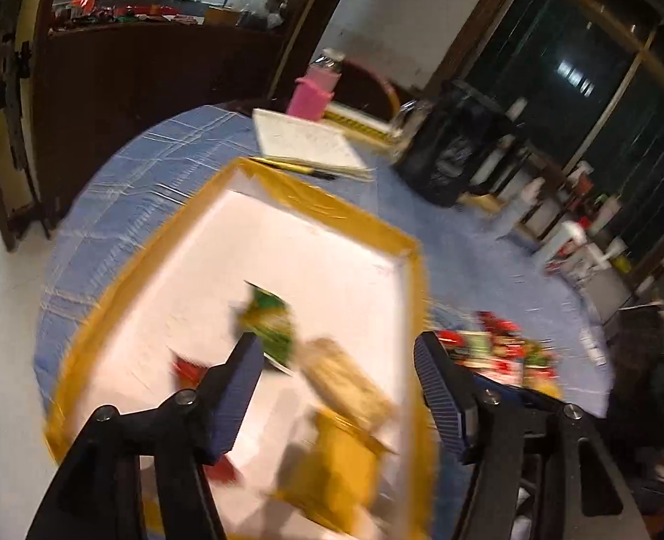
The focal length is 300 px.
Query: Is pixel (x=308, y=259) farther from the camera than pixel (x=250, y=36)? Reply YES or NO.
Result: NO
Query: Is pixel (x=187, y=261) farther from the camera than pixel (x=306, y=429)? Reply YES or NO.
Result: YES
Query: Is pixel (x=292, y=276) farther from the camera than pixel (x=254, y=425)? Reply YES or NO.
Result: YES
